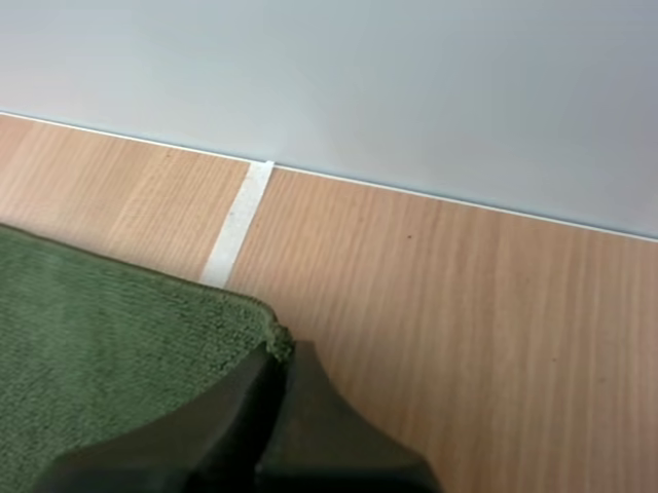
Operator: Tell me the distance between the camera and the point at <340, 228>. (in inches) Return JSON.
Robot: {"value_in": 6.5}
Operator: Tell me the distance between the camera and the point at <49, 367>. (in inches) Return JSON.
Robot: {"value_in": 6.0}
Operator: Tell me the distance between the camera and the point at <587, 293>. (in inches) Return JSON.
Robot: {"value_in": 5.5}
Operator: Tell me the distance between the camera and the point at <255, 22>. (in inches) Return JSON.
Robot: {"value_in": 4.4}
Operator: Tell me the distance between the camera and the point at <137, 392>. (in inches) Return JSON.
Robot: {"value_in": 5.6}
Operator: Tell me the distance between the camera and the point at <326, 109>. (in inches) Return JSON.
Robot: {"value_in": 5.4}
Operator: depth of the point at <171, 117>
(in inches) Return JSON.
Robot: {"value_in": 6.7}
